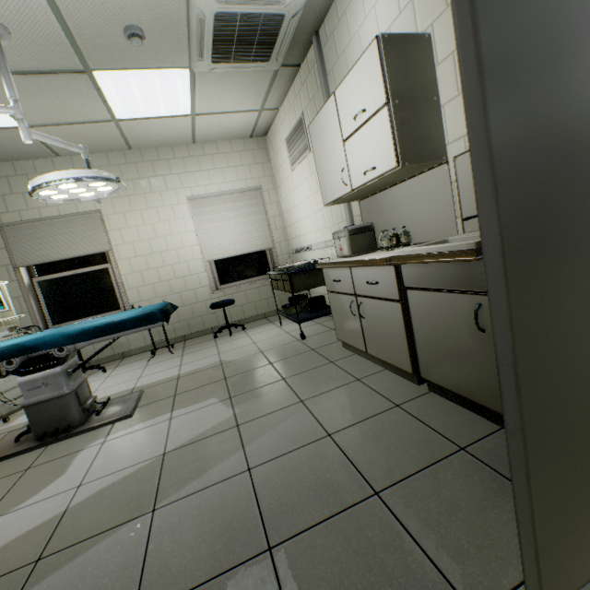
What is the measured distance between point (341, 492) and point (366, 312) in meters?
1.40

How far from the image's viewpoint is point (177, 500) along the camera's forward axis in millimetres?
1537

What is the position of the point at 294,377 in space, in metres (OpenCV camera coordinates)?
(0.00, 0.76, 2.72)

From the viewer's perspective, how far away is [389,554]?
1055mm

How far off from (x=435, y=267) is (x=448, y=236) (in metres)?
0.74

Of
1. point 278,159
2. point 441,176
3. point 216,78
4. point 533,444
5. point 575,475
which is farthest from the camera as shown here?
point 278,159

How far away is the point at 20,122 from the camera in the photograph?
237cm

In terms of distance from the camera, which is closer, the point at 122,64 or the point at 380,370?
the point at 380,370

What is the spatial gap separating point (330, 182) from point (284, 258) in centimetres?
303

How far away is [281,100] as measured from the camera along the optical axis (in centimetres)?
429

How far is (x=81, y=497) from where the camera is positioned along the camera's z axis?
1.72 metres

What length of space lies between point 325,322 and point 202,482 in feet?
9.91

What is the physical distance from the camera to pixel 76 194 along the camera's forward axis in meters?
2.57

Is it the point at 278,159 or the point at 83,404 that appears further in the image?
the point at 278,159

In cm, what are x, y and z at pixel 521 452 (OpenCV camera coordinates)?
(57, 40, 75)

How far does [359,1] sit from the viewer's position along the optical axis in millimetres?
2447

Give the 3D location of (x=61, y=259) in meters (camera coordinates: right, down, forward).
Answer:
(-3.63, -0.55, 4.58)

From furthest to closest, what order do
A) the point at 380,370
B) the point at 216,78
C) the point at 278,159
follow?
the point at 278,159 > the point at 216,78 > the point at 380,370

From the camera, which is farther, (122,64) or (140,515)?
(122,64)

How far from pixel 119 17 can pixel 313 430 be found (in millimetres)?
3551

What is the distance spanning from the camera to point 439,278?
162cm

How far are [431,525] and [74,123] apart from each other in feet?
17.2

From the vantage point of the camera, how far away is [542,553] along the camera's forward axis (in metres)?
0.79
